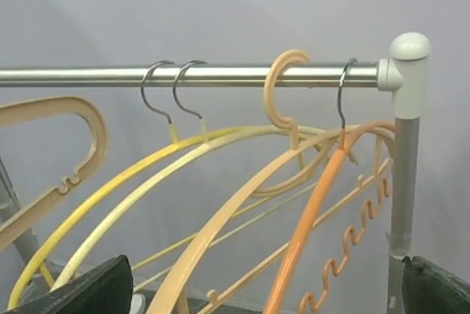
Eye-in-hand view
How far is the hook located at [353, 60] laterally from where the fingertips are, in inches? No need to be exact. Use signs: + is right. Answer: 3
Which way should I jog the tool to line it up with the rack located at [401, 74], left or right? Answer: right
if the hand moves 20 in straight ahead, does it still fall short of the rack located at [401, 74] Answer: no
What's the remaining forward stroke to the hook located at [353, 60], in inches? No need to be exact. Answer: 10
